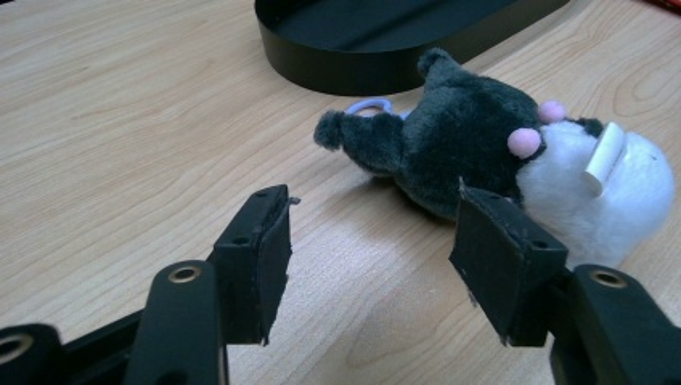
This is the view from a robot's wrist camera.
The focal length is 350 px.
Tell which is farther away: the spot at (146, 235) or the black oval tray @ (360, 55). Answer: The black oval tray @ (360, 55).
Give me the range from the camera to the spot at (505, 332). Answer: 0.075 m.
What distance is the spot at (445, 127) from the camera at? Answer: 0.136 m.
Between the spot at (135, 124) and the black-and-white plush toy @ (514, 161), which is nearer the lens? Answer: The black-and-white plush toy @ (514, 161).
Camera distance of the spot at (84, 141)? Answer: 0.210 m.
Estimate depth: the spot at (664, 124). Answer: 0.193 m.
